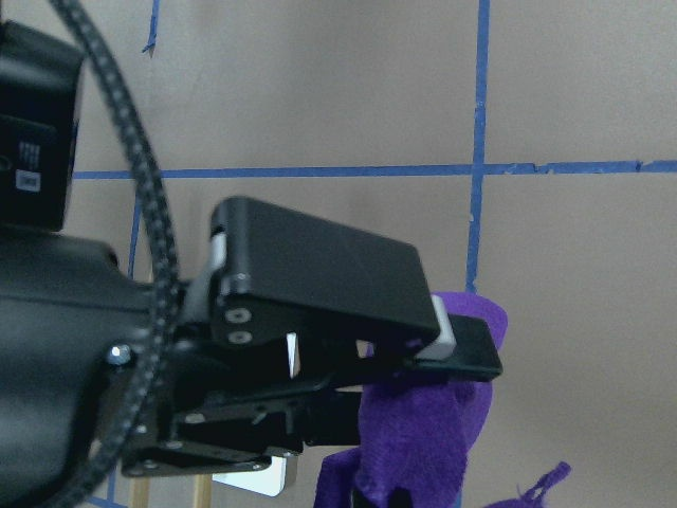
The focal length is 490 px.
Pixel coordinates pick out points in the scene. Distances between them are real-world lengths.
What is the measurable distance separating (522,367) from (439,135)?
0.732ft

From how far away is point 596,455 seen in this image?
39.7 centimetres

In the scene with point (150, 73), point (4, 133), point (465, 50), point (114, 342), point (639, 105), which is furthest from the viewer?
point (150, 73)

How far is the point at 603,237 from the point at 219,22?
1.546 feet

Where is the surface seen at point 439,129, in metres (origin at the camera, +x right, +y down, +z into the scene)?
(0.095, -0.117, 0.464)

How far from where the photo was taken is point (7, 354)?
10.2 centimetres

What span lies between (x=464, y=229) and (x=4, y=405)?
0.398m

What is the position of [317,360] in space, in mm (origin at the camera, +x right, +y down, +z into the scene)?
(-6, 31, 141)

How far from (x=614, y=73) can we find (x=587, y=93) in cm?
2.5

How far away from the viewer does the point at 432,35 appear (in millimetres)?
474

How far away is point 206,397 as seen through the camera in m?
0.132

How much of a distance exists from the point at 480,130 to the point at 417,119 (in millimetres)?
62

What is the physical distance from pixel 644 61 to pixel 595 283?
18.8 cm

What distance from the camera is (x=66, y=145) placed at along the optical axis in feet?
0.512

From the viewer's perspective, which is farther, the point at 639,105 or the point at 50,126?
the point at 639,105

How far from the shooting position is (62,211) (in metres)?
0.176

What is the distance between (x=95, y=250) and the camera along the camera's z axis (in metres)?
0.128

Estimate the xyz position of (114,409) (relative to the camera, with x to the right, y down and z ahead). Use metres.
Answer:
(-0.055, 0.038, 0.120)

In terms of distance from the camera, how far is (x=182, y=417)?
0.136m

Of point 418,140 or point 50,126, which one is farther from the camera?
point 418,140

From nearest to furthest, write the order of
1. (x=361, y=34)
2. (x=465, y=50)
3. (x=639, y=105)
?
(x=639, y=105) < (x=465, y=50) < (x=361, y=34)

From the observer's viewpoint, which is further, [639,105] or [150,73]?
[150,73]

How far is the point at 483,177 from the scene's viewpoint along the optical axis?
1.462 ft
